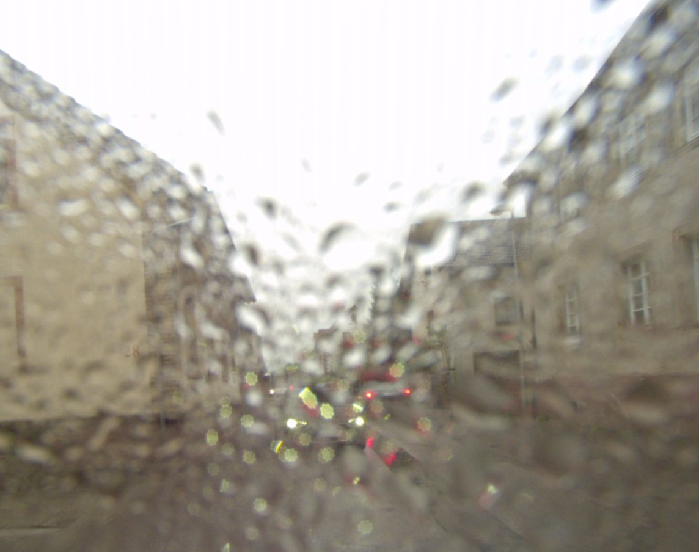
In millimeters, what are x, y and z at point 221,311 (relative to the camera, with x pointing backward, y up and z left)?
(-17123, -1079, 4071)

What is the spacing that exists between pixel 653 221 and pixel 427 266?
68.3 feet

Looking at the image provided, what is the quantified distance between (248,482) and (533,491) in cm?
441

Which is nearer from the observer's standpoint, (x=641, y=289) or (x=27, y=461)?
(x=27, y=461)

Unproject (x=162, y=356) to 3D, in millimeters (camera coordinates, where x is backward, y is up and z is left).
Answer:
(-9735, -1427, 3454)

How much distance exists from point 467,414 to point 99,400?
47.7 feet

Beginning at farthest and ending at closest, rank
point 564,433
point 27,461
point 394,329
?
point 394,329 > point 564,433 > point 27,461

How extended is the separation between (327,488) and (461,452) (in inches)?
175

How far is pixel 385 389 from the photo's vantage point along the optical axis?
70.0 feet

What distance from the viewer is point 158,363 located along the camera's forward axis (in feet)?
31.5

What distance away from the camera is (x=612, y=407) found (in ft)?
40.7

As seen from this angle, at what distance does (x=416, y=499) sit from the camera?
292 inches

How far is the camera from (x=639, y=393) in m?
11.4

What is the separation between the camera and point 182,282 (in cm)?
1130

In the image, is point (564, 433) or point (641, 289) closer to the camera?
point (641, 289)

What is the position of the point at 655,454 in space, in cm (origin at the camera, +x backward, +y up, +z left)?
(-982, -304, -506)

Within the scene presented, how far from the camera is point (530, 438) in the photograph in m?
13.0

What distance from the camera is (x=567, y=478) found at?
8311 mm

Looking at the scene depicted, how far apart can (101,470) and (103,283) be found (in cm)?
347

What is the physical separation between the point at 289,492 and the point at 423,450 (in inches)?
193

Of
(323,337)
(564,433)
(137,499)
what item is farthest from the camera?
(323,337)

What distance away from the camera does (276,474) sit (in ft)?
31.0

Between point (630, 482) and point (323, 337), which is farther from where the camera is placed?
point (323, 337)
